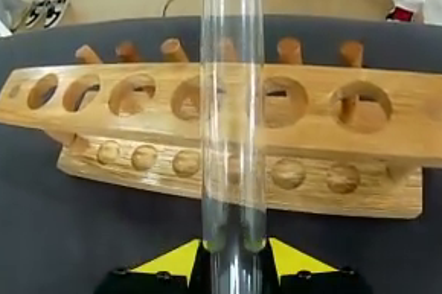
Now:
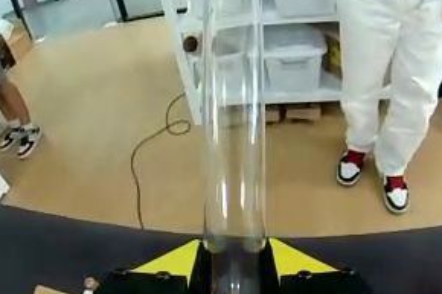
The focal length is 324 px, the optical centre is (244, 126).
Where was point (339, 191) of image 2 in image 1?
hidden
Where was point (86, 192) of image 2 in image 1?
hidden
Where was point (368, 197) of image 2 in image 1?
hidden
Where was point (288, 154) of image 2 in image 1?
[331, 6]
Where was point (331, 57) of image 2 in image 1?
out of view
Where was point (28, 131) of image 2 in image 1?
[54, 2]
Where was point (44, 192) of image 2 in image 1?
hidden
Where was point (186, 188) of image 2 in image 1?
hidden
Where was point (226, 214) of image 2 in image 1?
moved
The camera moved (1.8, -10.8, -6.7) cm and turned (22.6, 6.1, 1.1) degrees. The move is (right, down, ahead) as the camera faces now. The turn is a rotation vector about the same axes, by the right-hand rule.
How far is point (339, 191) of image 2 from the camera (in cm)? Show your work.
In image 1: hidden, so can't triangulate
Depth ≈ 128.5 cm
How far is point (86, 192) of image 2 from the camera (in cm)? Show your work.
In image 1: hidden, so can't triangulate
Depth ≈ 147.5 cm
